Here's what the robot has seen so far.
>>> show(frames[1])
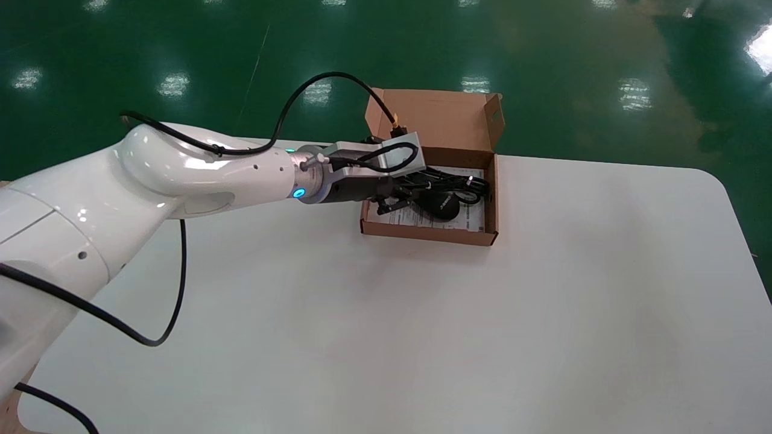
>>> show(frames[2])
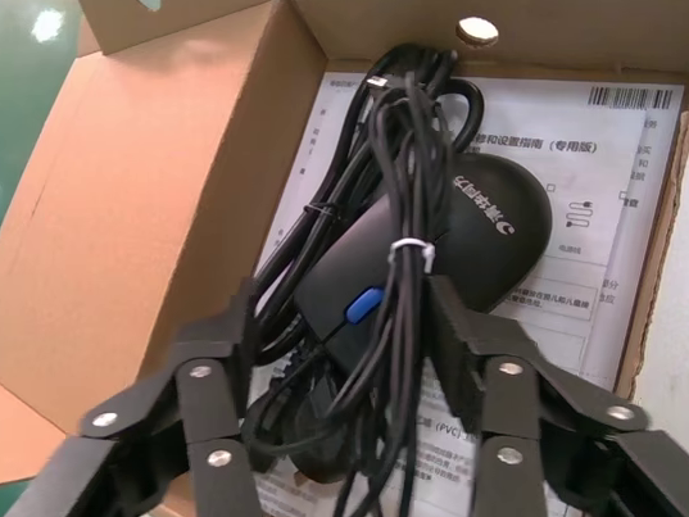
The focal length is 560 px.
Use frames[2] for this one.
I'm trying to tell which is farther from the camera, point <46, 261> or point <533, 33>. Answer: When point <46, 261> and point <533, 33> are compared by camera distance, the farther is point <46, 261>.
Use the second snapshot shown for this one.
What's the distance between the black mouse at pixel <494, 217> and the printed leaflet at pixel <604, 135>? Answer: The real-world distance between the black mouse at pixel <494, 217> and the printed leaflet at pixel <604, 135> is approximately 2.7 inches.
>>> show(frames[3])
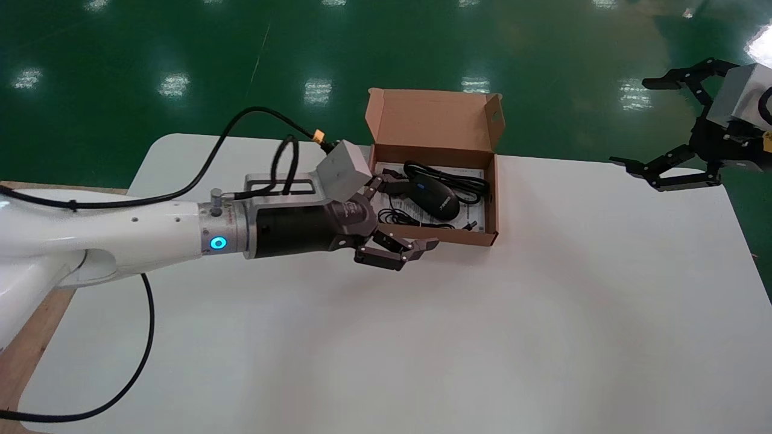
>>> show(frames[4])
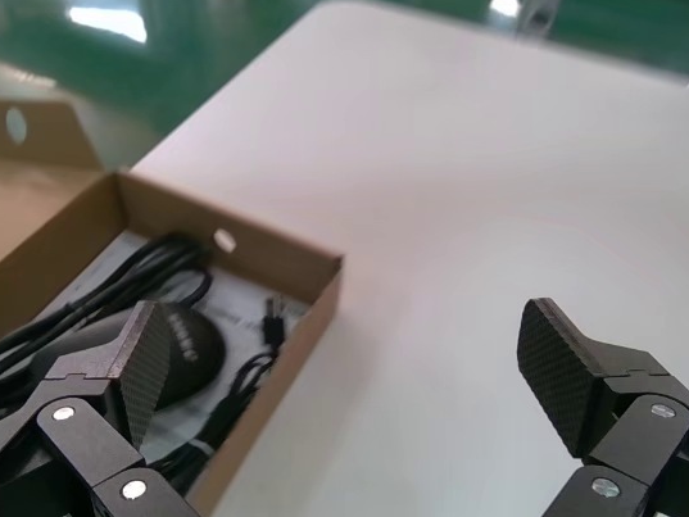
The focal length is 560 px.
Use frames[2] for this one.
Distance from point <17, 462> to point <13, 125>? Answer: The actual distance between point <13, 125> and point <17, 462> is close to 13.1 inches.
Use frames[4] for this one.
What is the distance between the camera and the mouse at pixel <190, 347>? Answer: The distance from the camera to the mouse at pixel <190, 347> is 12.6 inches.
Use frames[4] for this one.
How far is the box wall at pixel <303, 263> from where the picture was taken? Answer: The image puts the box wall at pixel <303, 263> at a depth of 13.9 inches.
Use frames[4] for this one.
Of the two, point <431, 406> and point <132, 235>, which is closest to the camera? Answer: Of point <431, 406> and point <132, 235>, the camera is closer to point <431, 406>.
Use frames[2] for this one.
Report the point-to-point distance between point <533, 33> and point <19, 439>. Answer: distance from point <533, 33> to point <19, 439> is roughly 10.7 inches
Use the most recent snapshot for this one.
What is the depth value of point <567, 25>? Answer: From the lens, point <567, 25> is about 101.8 inches away.
